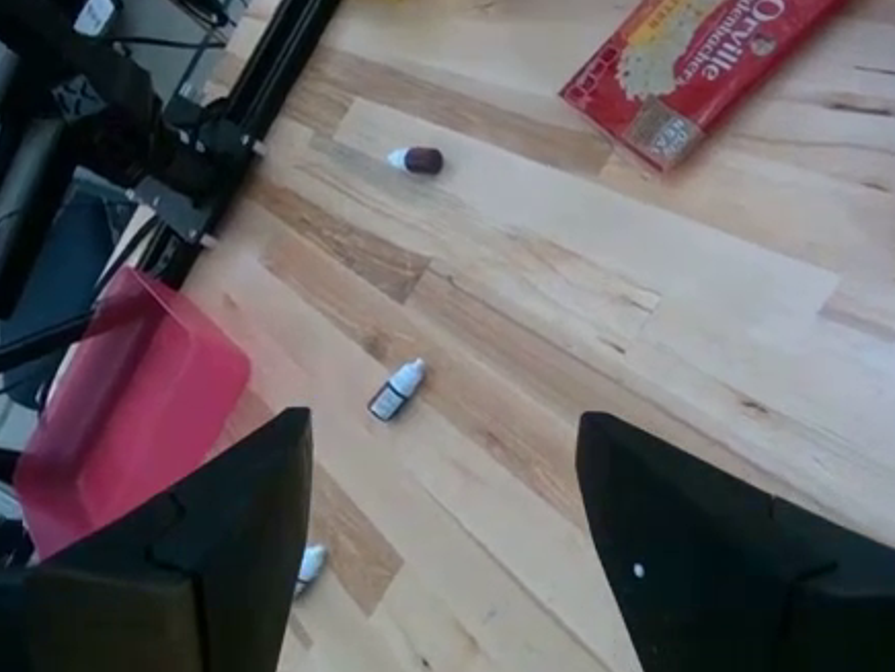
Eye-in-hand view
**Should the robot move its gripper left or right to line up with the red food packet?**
right

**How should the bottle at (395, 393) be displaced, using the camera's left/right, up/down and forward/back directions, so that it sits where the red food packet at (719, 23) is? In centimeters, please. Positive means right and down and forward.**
[+18.3, -21.7, -7.0]

